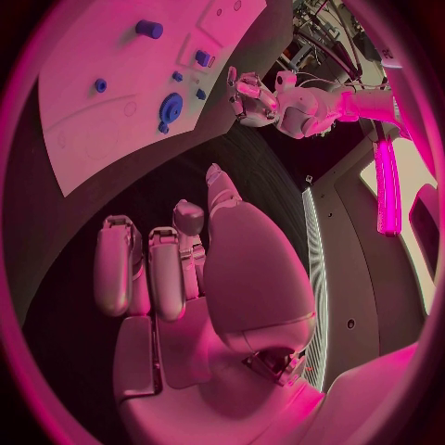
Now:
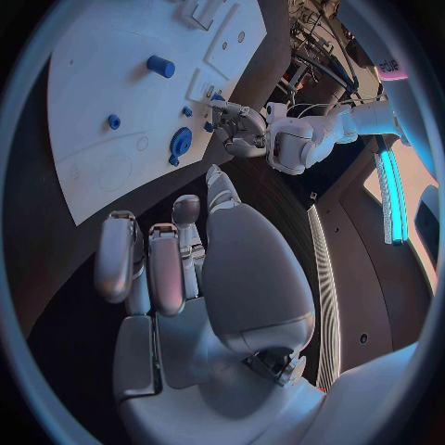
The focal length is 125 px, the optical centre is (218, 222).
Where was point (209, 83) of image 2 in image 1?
[202, 49]
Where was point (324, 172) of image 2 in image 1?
[321, 157]
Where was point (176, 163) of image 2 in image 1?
[166, 130]
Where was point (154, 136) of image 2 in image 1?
[142, 101]
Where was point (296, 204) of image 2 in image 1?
[291, 185]
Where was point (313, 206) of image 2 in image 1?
[308, 189]
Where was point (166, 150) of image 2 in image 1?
[155, 116]
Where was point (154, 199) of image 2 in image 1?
[143, 169]
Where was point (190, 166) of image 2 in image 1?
[181, 135]
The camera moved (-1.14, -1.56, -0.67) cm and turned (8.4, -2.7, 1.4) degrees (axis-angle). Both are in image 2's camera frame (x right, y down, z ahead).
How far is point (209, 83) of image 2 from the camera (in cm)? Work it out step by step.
In image 1: (202, 49)
Lens distortion: too large to triangulate
Depth by eye: about 19.3 cm
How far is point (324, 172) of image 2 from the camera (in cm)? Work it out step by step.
In image 1: (321, 157)
Lens distortion: too large to triangulate
Depth by eye: about 232.1 cm
